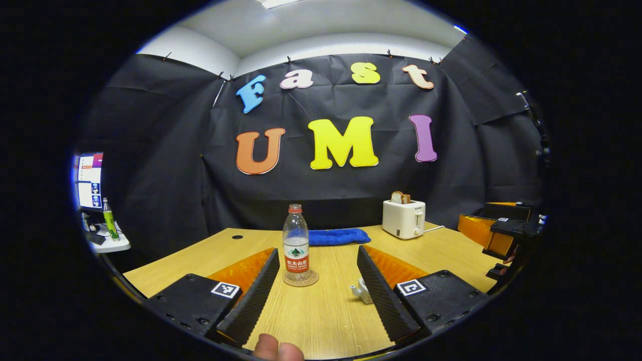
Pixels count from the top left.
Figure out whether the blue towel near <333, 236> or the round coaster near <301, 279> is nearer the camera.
The round coaster is the nearer one.
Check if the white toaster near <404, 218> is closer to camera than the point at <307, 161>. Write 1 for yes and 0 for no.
1
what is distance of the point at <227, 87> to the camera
I'd estimate 32.0 inches.
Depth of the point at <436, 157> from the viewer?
25.8 inches from the camera.
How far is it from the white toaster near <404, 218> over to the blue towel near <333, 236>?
Best guess: 9.9 inches.
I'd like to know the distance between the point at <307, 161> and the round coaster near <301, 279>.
~20.9 inches
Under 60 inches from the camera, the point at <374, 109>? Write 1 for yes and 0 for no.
1
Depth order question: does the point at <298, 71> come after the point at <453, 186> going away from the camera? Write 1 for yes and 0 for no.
1
